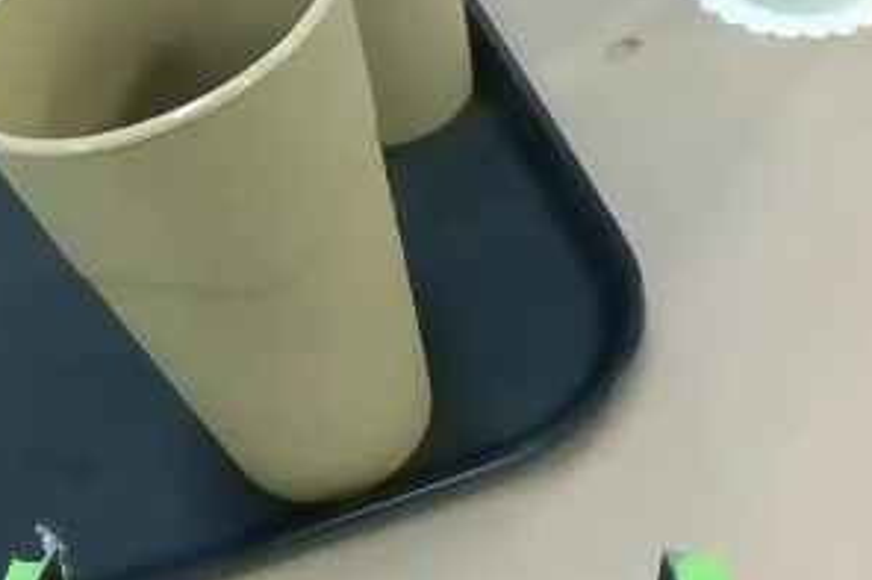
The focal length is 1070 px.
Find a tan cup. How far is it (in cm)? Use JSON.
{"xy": [216, 39], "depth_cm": 26.2}
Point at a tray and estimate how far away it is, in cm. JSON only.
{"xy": [27, 419], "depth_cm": 35.9}
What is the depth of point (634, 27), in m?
0.41
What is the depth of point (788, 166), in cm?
35.1
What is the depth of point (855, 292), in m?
0.31
